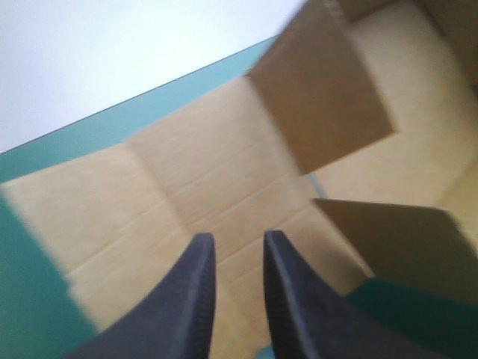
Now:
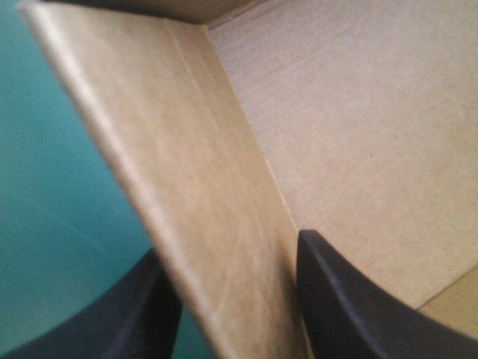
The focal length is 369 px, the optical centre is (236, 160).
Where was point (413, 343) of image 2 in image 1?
on the gripper
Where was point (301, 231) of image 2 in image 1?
on the gripper
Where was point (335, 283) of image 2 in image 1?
on the gripper
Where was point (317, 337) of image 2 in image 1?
on the gripper
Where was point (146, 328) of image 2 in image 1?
on the gripper
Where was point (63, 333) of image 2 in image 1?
on the gripper
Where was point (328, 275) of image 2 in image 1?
on the gripper
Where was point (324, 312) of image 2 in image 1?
on the gripper
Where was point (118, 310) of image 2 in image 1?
on the gripper
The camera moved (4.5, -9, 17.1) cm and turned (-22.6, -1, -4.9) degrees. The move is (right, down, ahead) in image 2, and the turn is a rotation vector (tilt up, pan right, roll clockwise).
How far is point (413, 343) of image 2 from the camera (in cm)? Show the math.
Match in image 1: it moves with the camera, so can't triangulate
Depth ≈ 6.0 cm
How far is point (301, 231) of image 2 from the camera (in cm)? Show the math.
Match in image 1: it moves with the camera, so can't triangulate
Depth ≈ 11.4 cm
